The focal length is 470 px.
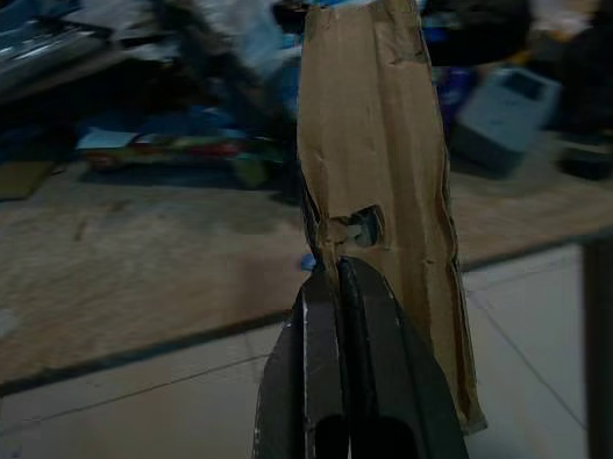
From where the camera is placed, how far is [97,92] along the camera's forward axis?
1.127 feet

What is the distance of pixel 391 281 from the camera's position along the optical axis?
12.3cm

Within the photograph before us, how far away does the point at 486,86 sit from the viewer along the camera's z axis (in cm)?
29.8

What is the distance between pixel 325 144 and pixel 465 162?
19.2 cm

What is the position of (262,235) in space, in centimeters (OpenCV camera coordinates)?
(-2.5, 0.3, 26.3)

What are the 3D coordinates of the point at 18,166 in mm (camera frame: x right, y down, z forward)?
(-223, -48, 361)

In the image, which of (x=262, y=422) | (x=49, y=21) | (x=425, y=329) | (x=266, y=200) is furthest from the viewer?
(x=49, y=21)

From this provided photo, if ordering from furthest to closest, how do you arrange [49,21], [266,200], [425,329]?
[49,21]
[266,200]
[425,329]

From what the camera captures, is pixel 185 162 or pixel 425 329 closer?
pixel 425 329

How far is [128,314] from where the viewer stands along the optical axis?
0.729 ft

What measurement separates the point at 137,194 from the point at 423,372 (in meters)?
0.275

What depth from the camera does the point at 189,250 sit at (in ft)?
0.848

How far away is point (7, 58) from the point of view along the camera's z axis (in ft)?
1.174

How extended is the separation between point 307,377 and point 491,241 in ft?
0.626

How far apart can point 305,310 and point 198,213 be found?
0.209 metres

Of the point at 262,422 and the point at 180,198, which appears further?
the point at 180,198

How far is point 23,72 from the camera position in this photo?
0.362 metres

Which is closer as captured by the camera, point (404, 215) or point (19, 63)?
point (404, 215)

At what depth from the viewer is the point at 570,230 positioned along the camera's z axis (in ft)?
0.791

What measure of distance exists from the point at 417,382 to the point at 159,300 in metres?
0.177

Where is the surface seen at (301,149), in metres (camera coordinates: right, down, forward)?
(-0.002, -0.023, 0.137)

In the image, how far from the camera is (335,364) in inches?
3.06

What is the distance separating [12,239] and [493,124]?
0.299 meters
